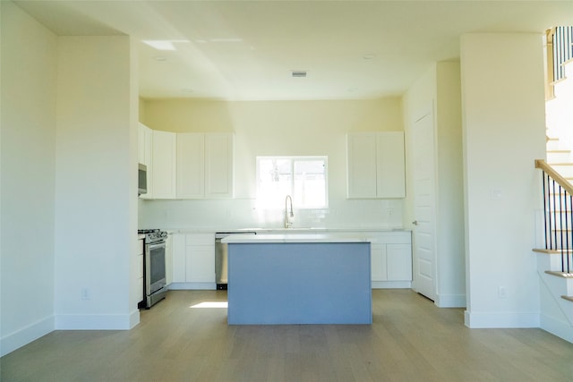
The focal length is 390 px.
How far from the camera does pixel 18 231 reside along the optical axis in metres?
3.37

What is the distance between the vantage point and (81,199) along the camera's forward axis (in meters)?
3.91

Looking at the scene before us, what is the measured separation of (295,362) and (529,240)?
2.68m

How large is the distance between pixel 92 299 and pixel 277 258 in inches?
74.6

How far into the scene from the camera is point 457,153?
471 cm

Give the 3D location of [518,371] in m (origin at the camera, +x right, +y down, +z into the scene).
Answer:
(1.68, 1.31, 2.79)

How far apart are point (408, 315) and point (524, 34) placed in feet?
10.6

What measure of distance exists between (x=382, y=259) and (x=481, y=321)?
1999mm

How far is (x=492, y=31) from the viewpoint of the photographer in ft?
12.9

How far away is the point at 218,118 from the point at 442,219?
3811 mm

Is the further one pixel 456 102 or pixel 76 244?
pixel 456 102

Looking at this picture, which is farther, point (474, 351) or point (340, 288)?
point (340, 288)

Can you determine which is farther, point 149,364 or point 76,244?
point 76,244

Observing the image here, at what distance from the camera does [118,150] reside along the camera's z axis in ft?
12.9

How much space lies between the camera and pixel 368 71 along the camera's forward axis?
5.00 meters

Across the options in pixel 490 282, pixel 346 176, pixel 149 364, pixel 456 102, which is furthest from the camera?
pixel 346 176

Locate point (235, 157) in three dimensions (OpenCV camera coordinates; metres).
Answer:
(-0.85, -0.54, 6.34)

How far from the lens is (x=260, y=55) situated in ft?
14.7

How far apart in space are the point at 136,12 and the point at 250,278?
2.75 meters

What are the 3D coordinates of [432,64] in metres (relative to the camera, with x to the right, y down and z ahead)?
(1.82, -1.57, 4.80)

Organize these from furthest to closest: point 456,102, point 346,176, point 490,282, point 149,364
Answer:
point 346,176, point 456,102, point 490,282, point 149,364

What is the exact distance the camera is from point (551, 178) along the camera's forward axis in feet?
13.1

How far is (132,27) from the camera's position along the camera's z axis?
3.76 m
